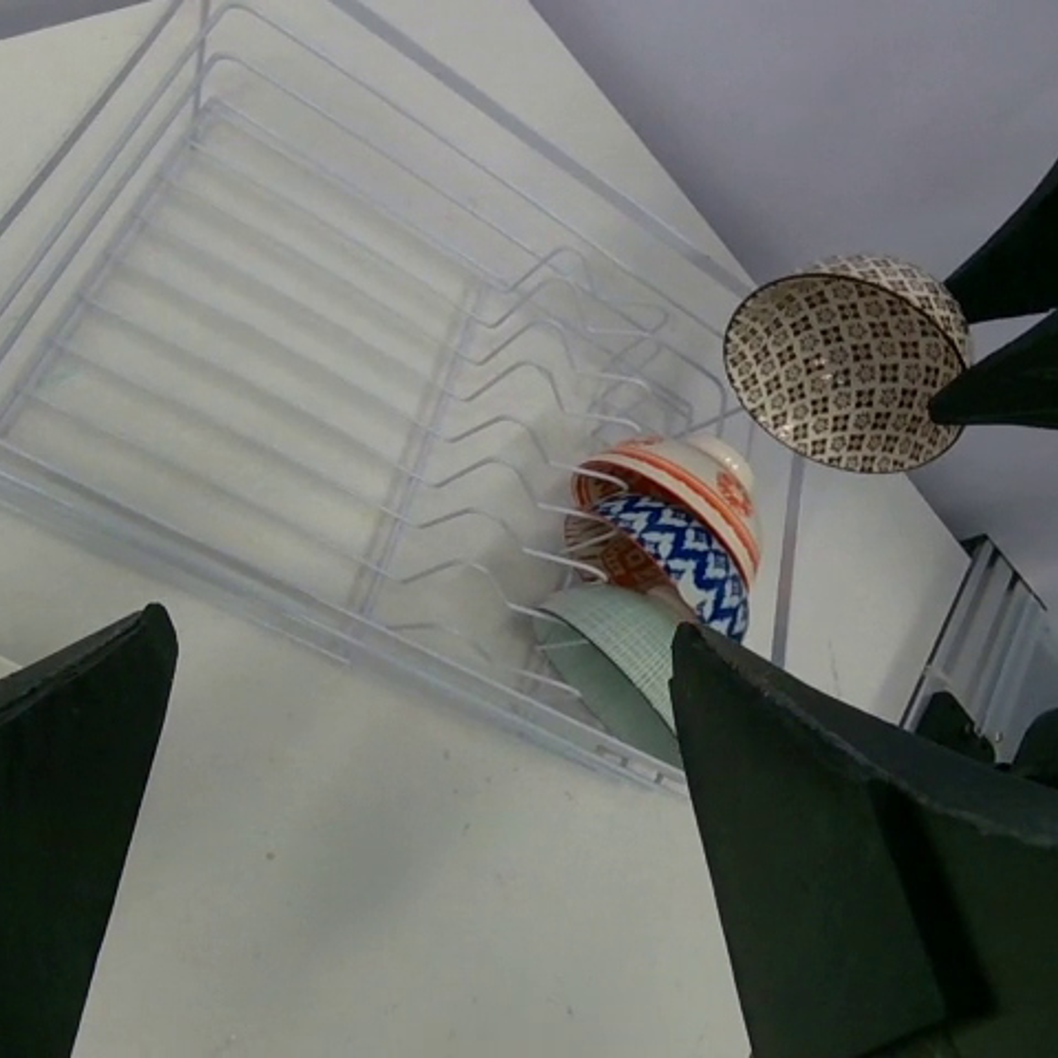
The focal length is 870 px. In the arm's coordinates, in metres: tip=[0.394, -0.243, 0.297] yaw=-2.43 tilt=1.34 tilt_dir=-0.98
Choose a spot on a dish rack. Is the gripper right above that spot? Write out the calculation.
Dish rack: pixel (298, 340)
Spot straight below the gripper: (147, 807)
Error right in the image: about 0.041 m
Error up in the image: about 0.258 m
Image right, in the arm's axes = (cos(yaw), sin(yaw)) = (cos(-2.43), sin(-2.43)) = (-0.757, -0.653)
Image up, in the arm's axes = (-sin(yaw), cos(yaw)) = (0.653, -0.757)
Move = error right * image right + error up * image up = 0.041 * (-0.757, -0.653) + 0.258 * (0.653, -0.757) = (0.137, -0.222) m
Target = tip + move = (0.394, -0.243) + (0.137, -0.222) = (0.531, -0.465) m
Length of the move = sqrt(0.137^2 + (-0.222)^2) = 0.261 m
Lined up (within 0.02 m)? 0.261 >= 0.02, so no
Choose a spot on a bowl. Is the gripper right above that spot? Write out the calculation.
Bowl: pixel (838, 353)
Spot straight below the gripper: (147, 807)
Error right in the image: about 0.244 m
Error up in the image: about 0.197 m
Image right, in the arm's axes = (cos(yaw), sin(yaw)) = (cos(-2.43), sin(-2.43)) = (-0.757, -0.653)
Image up, in the arm's axes = (-sin(yaw), cos(yaw)) = (0.653, -0.757)
Move = error right * image right + error up * image up = 0.244 * (-0.757, -0.653) + 0.197 * (0.653, -0.757) = (-0.056, -0.308) m
Target = tip + move = (0.394, -0.243) + (-0.056, -0.308) = (0.338, -0.551) m
Length of the move = sqrt((-0.056)^2 + (-0.308)^2) = 0.313 m
Lined up (within 0.02 m)? 0.313 >= 0.02, so no
